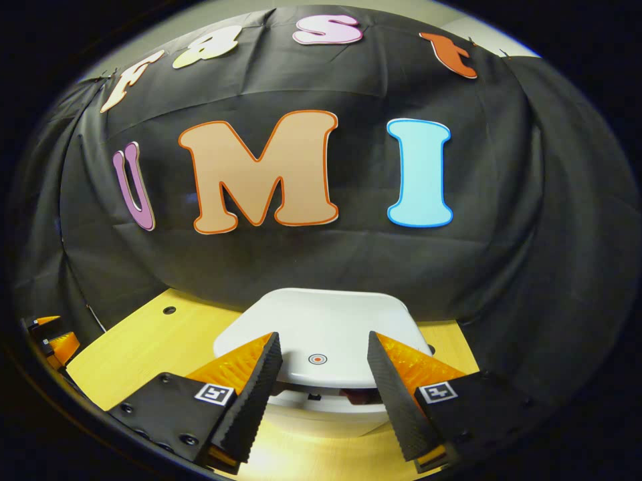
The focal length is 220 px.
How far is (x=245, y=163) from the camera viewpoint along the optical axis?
420mm

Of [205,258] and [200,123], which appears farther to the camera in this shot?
[205,258]

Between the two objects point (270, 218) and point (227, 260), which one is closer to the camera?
point (270, 218)

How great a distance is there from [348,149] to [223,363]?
1.514 feet

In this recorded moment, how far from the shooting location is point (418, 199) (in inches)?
17.38

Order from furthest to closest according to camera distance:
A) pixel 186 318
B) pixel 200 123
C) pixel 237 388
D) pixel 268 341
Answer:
pixel 186 318
pixel 200 123
pixel 268 341
pixel 237 388

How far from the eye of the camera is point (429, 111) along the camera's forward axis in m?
0.37

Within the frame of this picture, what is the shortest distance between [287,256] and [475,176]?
0.53 metres

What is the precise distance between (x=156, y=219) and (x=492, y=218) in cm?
92.4

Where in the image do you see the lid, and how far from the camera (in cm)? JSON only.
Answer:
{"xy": [318, 317], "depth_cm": 23.1}

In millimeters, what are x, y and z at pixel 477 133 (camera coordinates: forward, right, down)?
(368, 399, -320)

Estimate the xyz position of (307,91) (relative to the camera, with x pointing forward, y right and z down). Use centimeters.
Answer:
(36.5, -3.3, -37.9)

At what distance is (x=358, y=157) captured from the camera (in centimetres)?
42.8

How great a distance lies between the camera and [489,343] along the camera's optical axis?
529 mm

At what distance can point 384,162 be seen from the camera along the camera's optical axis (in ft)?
1.40

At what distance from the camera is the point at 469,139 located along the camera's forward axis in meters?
0.38

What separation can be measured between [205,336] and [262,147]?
0.60m

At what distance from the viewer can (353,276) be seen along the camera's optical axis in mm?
516
